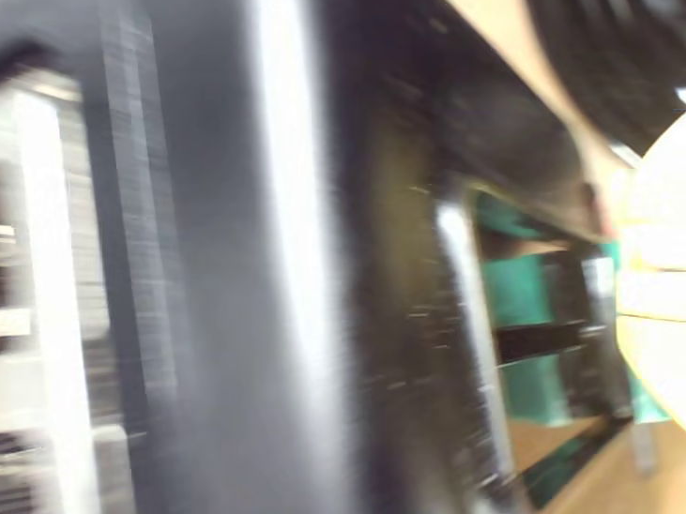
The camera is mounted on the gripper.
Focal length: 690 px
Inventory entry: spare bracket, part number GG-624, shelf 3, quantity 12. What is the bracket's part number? The bracket's part number is GG-624.
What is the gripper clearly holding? Nothing that can be clearly seen
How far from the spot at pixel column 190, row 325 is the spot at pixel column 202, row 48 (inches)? 3 inches
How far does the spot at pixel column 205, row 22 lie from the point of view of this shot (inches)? 6 inches
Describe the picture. A blurry close-up shows a large glossy dark surface with a bright streak of light, next to a black frame with green behind it and a pale rounded shape at the right edge.
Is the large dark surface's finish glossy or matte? Glossy
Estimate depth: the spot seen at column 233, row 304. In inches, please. 6 inches
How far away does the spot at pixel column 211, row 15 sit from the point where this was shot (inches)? 6 inches
